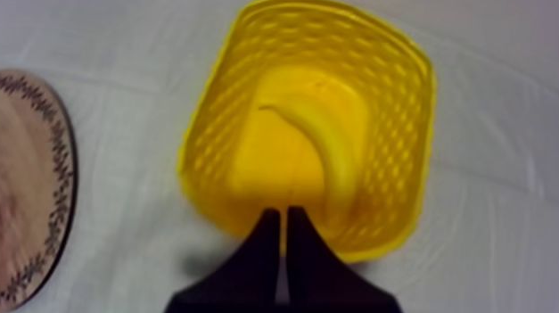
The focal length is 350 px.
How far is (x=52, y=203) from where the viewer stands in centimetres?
29.9

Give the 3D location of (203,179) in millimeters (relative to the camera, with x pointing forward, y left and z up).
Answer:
(267, 59, -18)

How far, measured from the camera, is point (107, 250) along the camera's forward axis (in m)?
0.303

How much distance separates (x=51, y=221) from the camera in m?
0.294

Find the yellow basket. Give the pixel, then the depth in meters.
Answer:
(407,102), 0.304 meters

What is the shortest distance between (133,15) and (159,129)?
166mm

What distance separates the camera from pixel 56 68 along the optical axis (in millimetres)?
354

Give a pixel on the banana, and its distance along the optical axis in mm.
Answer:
[322,141], 352 mm

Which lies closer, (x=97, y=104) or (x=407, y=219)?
(x=407, y=219)

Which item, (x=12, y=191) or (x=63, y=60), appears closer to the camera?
(x=12, y=191)

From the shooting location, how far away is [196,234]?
1.039ft

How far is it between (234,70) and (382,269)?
23.5cm

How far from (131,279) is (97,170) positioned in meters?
0.116

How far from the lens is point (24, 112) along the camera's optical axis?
0.325 meters

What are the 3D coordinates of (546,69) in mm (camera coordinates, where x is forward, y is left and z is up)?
(394, -399, 132)

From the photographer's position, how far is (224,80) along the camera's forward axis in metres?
0.276

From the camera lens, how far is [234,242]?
318 mm

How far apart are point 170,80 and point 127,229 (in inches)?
6.48

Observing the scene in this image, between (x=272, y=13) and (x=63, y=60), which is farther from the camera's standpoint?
(x=63, y=60)
